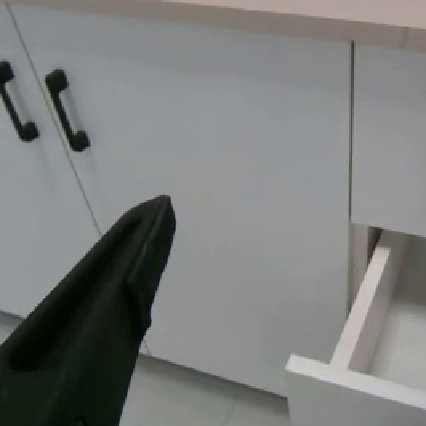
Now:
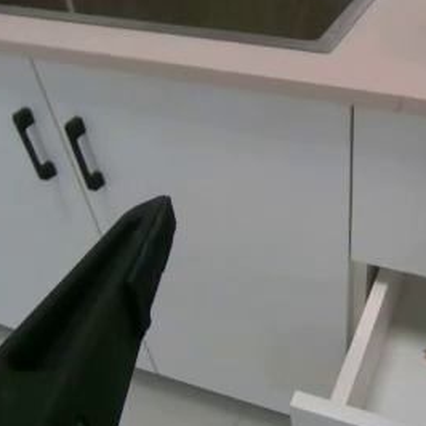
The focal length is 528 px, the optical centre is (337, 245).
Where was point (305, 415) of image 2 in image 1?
[302, 379]
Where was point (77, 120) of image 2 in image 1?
[58, 73]
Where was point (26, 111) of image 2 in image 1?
[4, 64]
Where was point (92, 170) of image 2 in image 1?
[75, 130]
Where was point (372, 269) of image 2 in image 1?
[374, 232]
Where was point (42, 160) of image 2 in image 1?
[23, 121]
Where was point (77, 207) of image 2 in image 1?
[61, 172]
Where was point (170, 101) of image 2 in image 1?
[157, 46]
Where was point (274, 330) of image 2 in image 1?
[271, 303]
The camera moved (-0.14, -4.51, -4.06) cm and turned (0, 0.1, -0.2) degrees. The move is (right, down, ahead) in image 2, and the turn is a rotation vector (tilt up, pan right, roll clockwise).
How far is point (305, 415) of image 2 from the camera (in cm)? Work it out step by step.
Match in image 1: (302, 379)
Lens distortion: small
Without the rotation = (302, 379) rotated by (0, -0.1, 0.2) degrees = (301, 379)
Disparity in y = 379 - 415 = -36 px
Pixels from centre = 379 - 245 = 134 px
Depth = (focal length * move down - pixels from centre * move ahead) / disparity = (528 * (-4.51) - 134 * (-4.06)) / (-36) = (-2381.28 - (-544.04)) / (-36) = -1837.24 / (-36) = 51.0 cm
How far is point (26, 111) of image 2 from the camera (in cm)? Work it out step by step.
Match in image 1: (4, 64)
Lens distortion: small
Without the rotation = (4, 64) rotated by (0, -0.1, 0.2) degrees = (3, 63)
Disparity in y = 63 - 111 = -48 px
Pixels from centre = 63 - 245 = -182 px
Depth = (focal length * move down - pixels from centre * move ahead) / disparity = (528 * (-4.51) - (-182) * (-4.06)) / (-48) = (-2381.28 - 738.92) / (-48) = -3120.2 / (-48) = 65.0 cm
